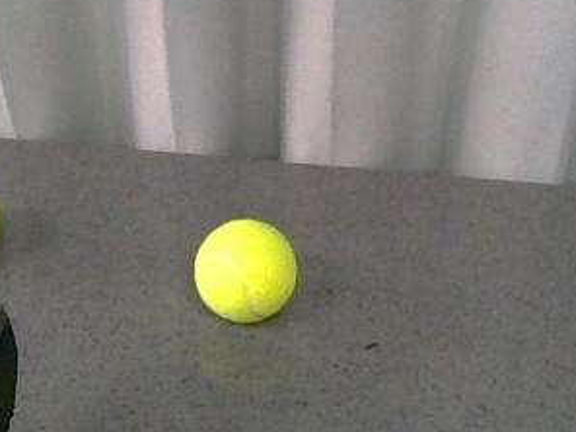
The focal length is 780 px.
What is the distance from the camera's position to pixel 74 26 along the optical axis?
689mm

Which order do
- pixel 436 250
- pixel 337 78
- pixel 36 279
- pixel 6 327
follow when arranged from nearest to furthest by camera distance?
pixel 6 327, pixel 36 279, pixel 436 250, pixel 337 78

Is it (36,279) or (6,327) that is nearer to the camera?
(6,327)

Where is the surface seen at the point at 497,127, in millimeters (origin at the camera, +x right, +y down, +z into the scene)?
(184, -79, 686)

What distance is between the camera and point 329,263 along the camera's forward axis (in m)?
0.590

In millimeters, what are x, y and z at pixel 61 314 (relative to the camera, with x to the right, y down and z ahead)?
(-155, 67, 531)

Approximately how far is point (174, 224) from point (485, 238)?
0.250 meters

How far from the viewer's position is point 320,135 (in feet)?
2.310

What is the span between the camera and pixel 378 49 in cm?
65.7

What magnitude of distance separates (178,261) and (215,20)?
0.717 feet

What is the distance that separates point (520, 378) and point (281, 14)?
1.157 feet

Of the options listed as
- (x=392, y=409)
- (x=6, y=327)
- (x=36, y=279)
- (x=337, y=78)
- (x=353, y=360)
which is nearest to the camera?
(x=6, y=327)

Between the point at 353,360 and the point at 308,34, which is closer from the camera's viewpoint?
the point at 353,360

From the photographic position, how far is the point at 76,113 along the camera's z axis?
0.739 metres

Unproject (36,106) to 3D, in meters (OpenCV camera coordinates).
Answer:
(-0.238, -0.104, 0.719)

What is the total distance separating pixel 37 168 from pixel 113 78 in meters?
0.108

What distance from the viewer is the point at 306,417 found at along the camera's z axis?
0.462 meters

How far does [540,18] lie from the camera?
0.619 m

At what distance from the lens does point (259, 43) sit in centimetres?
68.2

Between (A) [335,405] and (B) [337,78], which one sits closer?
(A) [335,405]

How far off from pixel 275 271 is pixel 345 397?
0.089 m

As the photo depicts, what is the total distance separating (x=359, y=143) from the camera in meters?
0.710

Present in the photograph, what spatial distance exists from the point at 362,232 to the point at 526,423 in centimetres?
20.9
